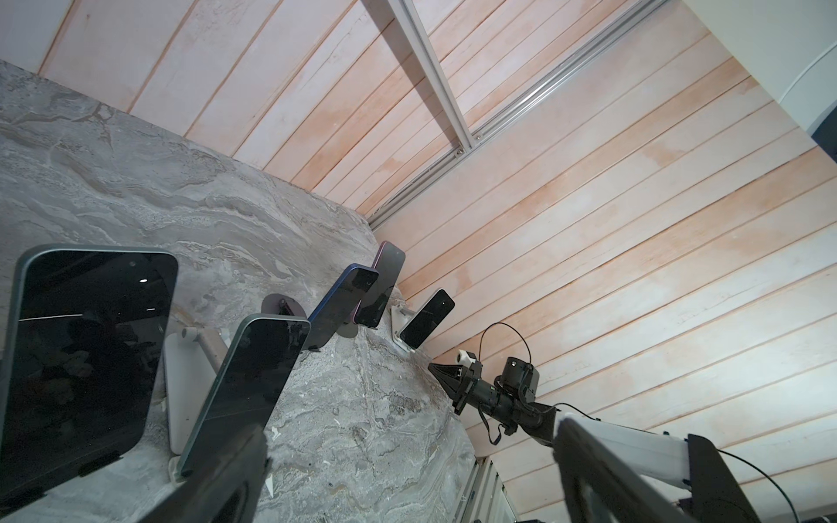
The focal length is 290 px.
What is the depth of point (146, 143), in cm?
40.0
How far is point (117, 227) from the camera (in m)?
0.316
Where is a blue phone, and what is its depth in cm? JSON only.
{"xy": [358, 276], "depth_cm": 39.4}
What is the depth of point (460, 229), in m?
0.876
